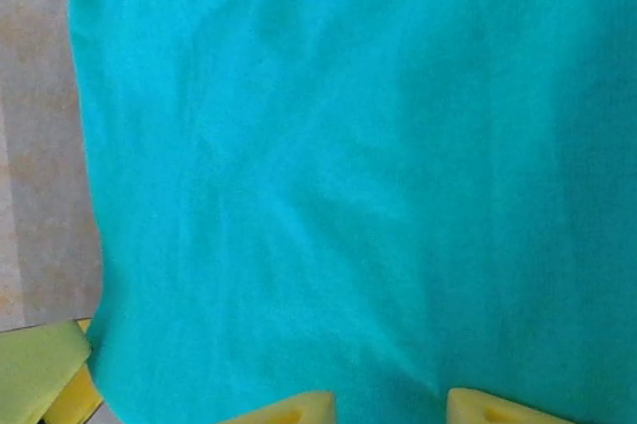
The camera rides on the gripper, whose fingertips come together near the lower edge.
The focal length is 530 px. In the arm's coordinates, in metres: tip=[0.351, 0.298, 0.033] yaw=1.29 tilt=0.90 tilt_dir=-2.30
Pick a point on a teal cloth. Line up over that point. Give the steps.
Teal cloth: at (419, 147)
Where the gripper would land: (418, 403)
Error right in the image ≈ -0.002 m
Error up in the image ≈ 0.047 m
Image right, in the arm's axes = (cos(yaw), sin(yaw)) = (cos(1.29), sin(1.29)) = (0.277, 0.961)
Image up, in the arm's axes = (-sin(yaw), cos(yaw)) = (-0.961, 0.277)
Move = error right * image right + error up * image up = -0.002 * (0.277, 0.961) + 0.047 * (-0.961, 0.277) = (-0.046, 0.011) m
Goal = tip + move = (0.351, 0.298) + (-0.046, 0.011) = (0.305, 0.309) m
Length of the move = sqrt((-0.046)^2 + 0.011^2) = 0.047 m
Already lined up (within 0.02 m)? 0.047 >= 0.02, so no
